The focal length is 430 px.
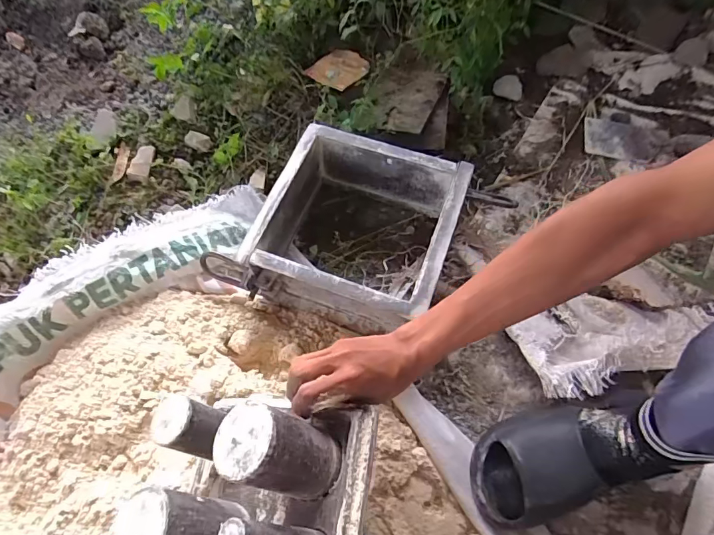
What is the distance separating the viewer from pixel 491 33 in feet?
2.324

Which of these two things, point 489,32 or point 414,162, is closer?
point 414,162

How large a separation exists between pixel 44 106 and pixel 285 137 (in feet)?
1.485

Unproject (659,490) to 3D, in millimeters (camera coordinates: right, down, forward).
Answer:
(350, 260, 518)

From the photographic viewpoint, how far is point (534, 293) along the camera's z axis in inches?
15.18

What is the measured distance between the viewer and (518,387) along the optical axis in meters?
0.572

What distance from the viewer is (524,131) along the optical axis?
2.519ft

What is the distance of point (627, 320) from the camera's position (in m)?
0.608

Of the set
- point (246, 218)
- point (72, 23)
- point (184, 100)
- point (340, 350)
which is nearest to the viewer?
point (340, 350)

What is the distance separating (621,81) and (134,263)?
2.945 feet

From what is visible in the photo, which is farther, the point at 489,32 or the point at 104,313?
the point at 489,32

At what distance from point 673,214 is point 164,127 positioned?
729 millimetres

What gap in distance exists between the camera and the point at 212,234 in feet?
2.047

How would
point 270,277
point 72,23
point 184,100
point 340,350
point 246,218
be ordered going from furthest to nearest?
point 72,23
point 184,100
point 246,218
point 270,277
point 340,350

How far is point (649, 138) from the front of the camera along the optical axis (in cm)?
75.4

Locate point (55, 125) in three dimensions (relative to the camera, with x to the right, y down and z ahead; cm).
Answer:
(-52.9, -24.9, 74.5)

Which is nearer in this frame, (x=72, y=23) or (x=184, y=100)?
(x=184, y=100)

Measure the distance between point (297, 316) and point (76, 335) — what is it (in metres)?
0.292

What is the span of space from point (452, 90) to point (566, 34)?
306mm

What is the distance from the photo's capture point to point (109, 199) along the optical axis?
2.224 ft

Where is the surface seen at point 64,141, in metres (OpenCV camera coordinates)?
(-0.489, -0.211, 0.709)

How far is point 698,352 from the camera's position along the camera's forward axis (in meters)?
0.334

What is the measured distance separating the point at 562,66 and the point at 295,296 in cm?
66.6
